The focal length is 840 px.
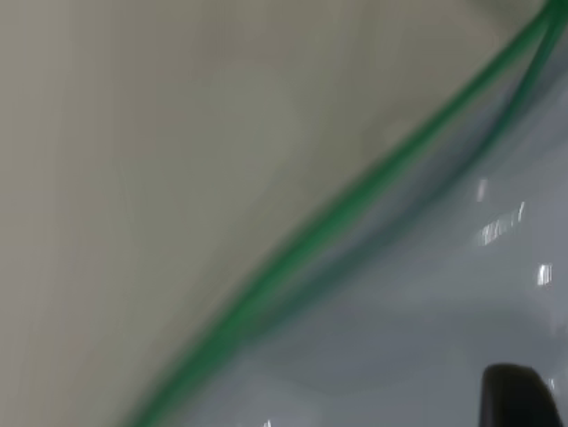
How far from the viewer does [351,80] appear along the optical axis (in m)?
0.301

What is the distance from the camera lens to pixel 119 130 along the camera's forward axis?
0.296 meters

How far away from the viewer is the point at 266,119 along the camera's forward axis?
0.298 meters

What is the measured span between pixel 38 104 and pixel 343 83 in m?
0.105

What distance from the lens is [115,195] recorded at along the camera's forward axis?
0.968 feet

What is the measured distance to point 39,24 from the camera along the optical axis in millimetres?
302

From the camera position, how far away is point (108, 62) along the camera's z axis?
0.299 m

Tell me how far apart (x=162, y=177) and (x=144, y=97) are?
0.093ft

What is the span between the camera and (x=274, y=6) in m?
0.303

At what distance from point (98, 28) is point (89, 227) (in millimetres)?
69

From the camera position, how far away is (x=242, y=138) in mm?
297

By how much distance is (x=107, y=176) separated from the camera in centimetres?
29.5

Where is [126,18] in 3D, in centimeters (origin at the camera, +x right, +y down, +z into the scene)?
(-5.4, -6.8, 30.1)

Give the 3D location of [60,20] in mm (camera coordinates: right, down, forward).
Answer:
(-77, -67, 302)

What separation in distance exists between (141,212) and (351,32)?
3.83 inches

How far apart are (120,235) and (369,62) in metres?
0.106

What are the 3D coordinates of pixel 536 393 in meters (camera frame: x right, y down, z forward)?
(0.035, 0.025, 0.114)
